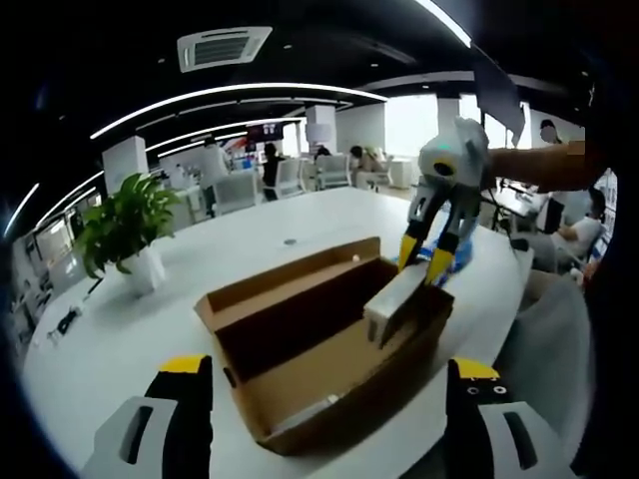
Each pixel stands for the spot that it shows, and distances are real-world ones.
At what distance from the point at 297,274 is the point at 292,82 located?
4511 mm

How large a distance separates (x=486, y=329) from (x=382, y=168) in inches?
137.11

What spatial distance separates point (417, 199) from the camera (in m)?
0.248

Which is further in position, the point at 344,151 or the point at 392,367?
the point at 344,151

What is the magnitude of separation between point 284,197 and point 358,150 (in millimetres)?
1568

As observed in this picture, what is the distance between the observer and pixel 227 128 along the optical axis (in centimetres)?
505.2

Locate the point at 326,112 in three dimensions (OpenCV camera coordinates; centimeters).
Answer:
(-9.8, -425.5, 491.5)

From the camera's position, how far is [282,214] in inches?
35.89

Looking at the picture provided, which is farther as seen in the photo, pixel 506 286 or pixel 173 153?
pixel 173 153

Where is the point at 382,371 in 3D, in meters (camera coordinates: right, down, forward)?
(0.052, 0.108, 0.184)

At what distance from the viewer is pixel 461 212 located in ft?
0.700

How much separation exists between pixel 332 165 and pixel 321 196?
226.0cm

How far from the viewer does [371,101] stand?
14.521 feet

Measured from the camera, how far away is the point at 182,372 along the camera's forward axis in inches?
2.78

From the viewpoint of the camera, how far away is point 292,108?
521.9 centimetres

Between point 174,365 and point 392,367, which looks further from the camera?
point 392,367

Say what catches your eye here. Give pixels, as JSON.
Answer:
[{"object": "potted plant", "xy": [125, 226]}]

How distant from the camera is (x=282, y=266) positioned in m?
0.437
